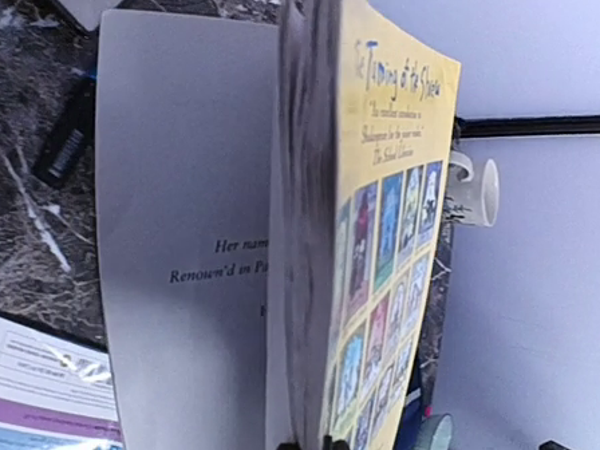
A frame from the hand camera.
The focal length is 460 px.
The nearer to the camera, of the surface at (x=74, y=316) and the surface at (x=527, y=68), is the surface at (x=74, y=316).
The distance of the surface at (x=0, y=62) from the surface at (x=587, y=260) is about 37in.
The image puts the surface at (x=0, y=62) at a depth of 9in.
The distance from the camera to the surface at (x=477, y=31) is 24in.
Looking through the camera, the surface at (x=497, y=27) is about 23in away.
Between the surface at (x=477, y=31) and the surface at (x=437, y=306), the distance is 19in.
